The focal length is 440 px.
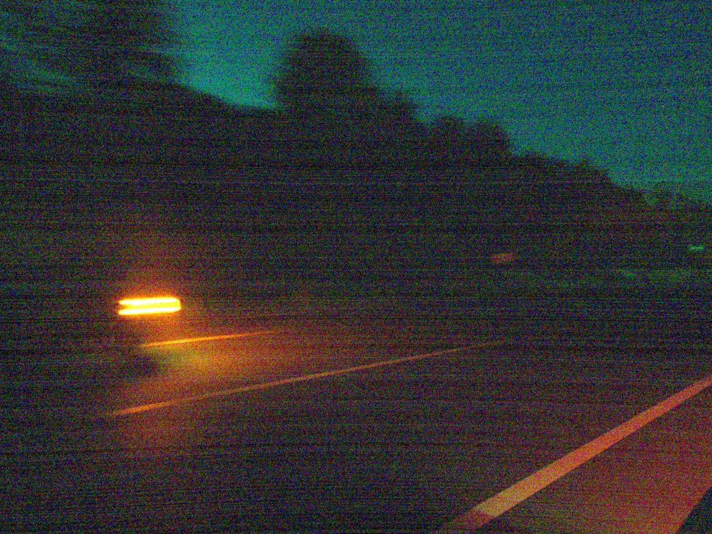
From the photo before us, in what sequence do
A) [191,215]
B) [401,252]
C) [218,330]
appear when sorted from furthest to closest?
[401,252] → [191,215] → [218,330]

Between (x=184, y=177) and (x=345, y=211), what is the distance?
9937 mm

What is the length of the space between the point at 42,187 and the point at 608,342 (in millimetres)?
20599

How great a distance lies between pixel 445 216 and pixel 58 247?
23.4 m

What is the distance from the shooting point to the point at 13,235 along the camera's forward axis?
1517 cm

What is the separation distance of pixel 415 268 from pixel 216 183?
35.7 ft

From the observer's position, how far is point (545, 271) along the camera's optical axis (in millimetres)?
29491

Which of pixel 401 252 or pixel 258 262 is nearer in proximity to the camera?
pixel 258 262

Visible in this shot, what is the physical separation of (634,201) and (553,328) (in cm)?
5989

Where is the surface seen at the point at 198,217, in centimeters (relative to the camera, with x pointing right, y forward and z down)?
(-711, 2033, -216)

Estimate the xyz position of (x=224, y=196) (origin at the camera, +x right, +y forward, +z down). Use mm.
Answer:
(-6869, 23364, -3569)

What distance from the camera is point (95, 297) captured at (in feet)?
19.6

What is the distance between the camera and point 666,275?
1449 inches

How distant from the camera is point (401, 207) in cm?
3111

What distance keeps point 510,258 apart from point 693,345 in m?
24.4

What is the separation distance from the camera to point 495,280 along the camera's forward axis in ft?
74.5

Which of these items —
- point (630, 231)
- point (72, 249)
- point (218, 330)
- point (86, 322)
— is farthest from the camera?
point (630, 231)

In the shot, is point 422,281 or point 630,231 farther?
point 630,231

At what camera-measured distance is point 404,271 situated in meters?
21.9

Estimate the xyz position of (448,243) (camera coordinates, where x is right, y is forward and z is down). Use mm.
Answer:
(6314, 29689, -1541)

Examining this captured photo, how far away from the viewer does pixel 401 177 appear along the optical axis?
3132cm

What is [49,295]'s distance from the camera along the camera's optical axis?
5.84 meters
